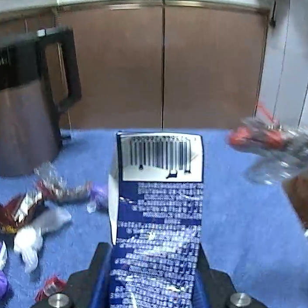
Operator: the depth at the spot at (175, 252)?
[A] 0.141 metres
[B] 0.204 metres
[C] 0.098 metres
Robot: C
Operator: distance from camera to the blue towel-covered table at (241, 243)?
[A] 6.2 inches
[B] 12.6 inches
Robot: B
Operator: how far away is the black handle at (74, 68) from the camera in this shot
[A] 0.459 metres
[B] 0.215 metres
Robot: A
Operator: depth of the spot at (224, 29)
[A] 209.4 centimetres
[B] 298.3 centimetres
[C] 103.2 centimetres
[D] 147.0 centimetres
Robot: C
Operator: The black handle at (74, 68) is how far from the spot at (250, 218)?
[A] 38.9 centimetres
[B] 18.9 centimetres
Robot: A
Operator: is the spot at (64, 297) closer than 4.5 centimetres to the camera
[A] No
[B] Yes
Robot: A
